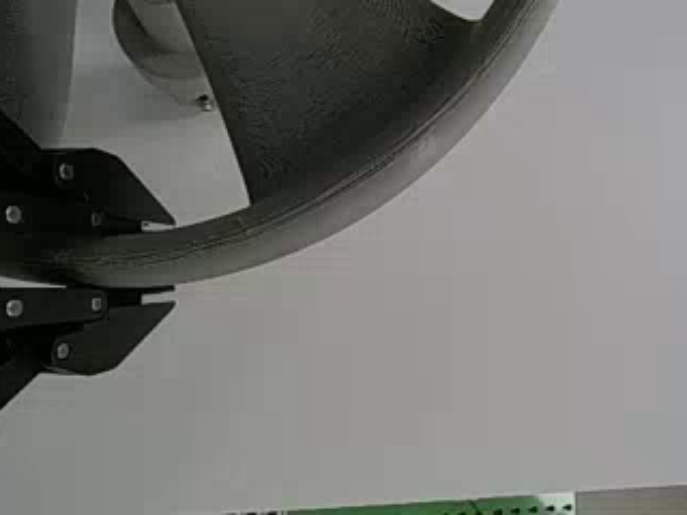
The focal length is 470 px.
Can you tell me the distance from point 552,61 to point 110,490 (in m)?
0.439

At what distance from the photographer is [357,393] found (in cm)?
32.1

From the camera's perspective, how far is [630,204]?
0.352m

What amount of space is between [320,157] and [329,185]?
24 mm

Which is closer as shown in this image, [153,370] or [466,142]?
[153,370]

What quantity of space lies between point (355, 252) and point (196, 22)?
208 mm

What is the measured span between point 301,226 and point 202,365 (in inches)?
8.95

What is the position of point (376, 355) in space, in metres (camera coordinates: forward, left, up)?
(0.325, -0.024, -0.069)

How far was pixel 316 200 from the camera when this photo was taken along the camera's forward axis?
4.50 inches

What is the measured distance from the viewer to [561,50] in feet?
1.163

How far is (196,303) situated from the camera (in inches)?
12.42

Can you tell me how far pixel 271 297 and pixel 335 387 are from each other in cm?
7.7

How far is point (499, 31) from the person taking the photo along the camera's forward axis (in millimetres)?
115

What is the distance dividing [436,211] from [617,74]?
0.188 meters

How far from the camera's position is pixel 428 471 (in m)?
0.322

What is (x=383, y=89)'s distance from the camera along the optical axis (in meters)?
0.135

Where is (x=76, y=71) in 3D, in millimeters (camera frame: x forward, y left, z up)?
(318, 180, 125)

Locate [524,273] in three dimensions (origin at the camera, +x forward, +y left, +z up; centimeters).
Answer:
(34.0, -13.5, -1.2)

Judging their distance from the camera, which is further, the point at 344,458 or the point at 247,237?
the point at 344,458

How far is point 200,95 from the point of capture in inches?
11.92

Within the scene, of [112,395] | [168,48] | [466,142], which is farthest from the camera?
[466,142]

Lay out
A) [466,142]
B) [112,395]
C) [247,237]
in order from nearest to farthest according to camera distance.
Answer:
[247,237] < [112,395] < [466,142]

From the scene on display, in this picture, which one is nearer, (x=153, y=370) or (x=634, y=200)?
(x=153, y=370)
